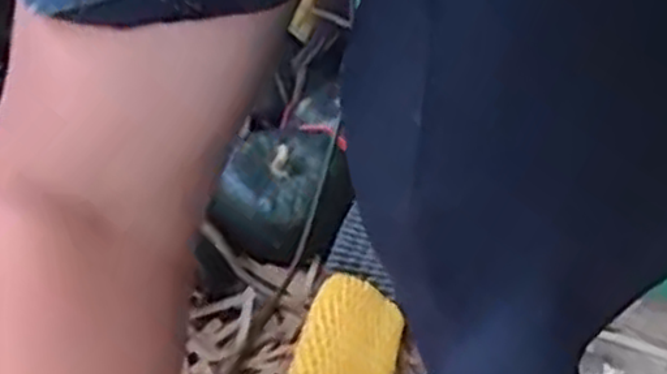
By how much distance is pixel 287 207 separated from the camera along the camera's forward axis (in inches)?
24.85

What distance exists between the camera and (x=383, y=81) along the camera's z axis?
0.240 m

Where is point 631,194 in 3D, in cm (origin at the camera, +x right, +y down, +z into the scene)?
(8.3, 0.2, 24.3)

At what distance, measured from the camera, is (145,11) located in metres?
0.255

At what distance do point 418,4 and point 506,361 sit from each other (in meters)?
0.124

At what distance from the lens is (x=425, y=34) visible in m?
0.206

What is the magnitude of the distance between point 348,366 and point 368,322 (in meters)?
0.040

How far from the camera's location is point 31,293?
1.065ft

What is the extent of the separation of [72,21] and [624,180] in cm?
15.8

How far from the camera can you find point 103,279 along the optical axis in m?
0.319

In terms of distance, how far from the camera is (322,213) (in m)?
0.631

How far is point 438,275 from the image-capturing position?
260 mm

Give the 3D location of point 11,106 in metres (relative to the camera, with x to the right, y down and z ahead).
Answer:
(-0.110, -0.027, 0.332)

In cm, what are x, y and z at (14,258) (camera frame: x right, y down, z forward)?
(-10.8, 2.5, 32.5)

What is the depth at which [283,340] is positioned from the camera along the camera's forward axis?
59.9 centimetres
